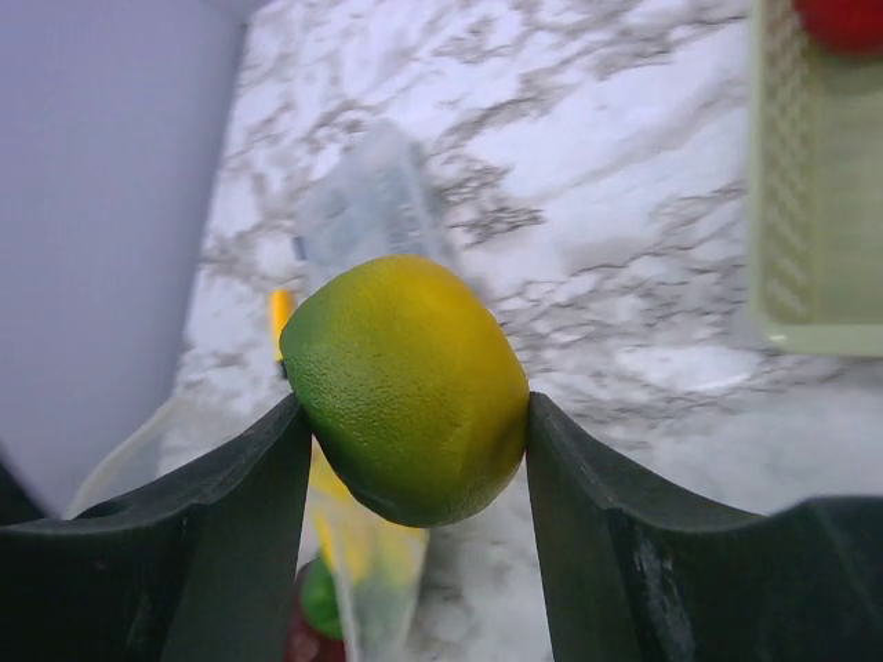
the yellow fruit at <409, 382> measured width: 0.051 m
